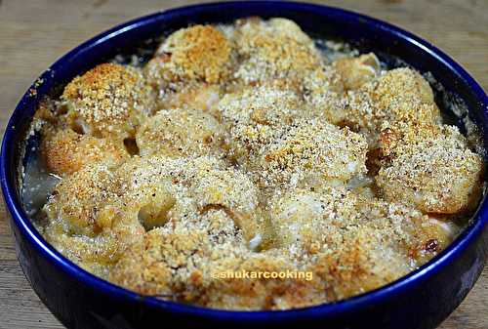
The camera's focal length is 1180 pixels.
The true length of the golden brown crust at x=251, y=170, not its pixel size, is 0.205 meters.
